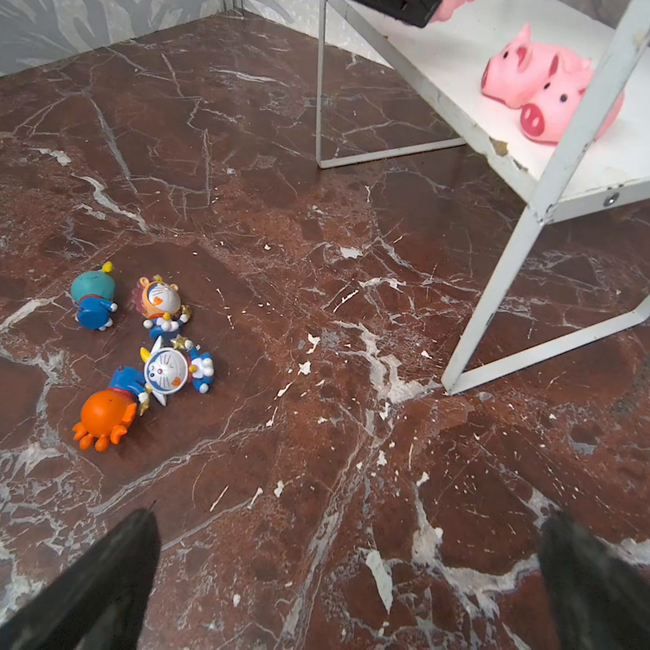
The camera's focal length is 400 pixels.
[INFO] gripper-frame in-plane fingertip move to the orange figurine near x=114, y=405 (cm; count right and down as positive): [-13.8, 7.5]
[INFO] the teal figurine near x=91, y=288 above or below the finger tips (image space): above
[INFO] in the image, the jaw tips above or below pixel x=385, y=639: above
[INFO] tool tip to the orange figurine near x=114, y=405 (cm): 20.5
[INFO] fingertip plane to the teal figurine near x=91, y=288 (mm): 210
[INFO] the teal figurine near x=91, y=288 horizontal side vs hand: left
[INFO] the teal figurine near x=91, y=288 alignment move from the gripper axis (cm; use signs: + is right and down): [-18.6, 3.8]
